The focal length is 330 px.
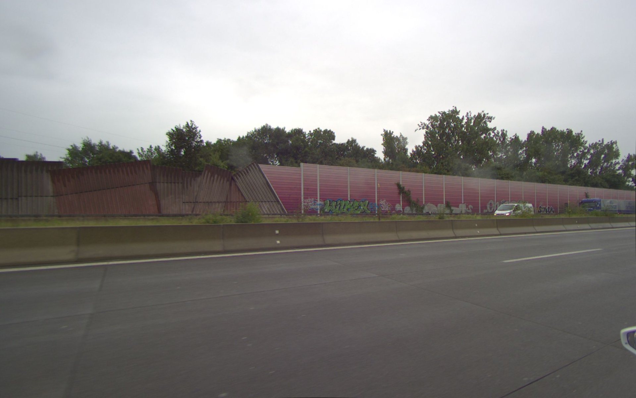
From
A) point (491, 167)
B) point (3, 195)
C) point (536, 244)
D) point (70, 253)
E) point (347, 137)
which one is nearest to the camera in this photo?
point (70, 253)

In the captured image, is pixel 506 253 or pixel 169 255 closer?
pixel 169 255

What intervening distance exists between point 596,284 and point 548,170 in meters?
81.2

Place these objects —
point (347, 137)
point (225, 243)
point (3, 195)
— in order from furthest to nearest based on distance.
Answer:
point (347, 137) > point (3, 195) > point (225, 243)

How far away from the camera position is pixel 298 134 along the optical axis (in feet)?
254

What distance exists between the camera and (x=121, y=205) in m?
26.7

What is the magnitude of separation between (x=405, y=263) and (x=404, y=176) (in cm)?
3568

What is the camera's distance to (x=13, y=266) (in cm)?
696

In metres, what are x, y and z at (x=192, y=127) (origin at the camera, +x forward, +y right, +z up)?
(36.65, -14.35, 7.93)

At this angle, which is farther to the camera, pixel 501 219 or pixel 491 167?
pixel 491 167

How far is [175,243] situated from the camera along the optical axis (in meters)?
9.08

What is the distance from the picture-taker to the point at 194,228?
942cm

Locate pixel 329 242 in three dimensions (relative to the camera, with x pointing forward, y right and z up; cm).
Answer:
(1155, 31, -141)

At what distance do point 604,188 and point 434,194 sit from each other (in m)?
56.7

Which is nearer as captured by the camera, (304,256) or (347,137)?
(304,256)

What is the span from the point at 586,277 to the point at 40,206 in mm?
31513

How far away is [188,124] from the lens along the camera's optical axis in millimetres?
36665

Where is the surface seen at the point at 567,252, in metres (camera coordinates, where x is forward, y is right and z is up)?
(10.02, 7.59, -1.52)

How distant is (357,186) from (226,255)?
30869 millimetres

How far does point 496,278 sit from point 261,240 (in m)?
6.62

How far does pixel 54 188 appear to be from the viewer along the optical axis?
80.2ft

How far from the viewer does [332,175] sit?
37.1 meters

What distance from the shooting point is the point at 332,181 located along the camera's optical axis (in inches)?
1459
